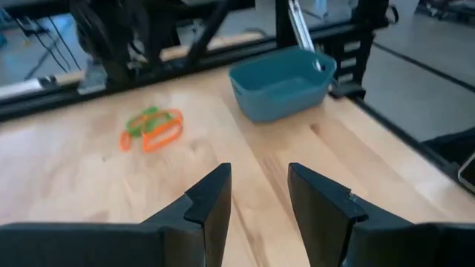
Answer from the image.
Q1. Sideways, where's the teal basket near 282,81 compared to the fingertips? Report lengths in centimeters. Answer in JSON. Count right as positive.
A1. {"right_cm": 6.6}

Q2. How far is it, along the gripper's heading, from the fingertips to the teal basket near 282,81? Report lengths in centimeters. Answer in JSON.
A2. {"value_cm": 34.8}

